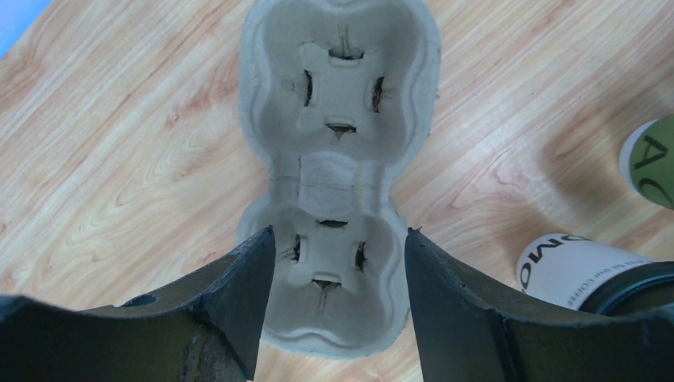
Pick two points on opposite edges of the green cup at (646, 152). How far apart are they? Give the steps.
Real span ~ 5.4 cm
Edges: (646, 123), (646, 198)
Apparent span = 198 - 123 = 75 px
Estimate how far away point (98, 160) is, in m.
0.287
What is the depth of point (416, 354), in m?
0.294
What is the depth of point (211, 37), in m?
0.264
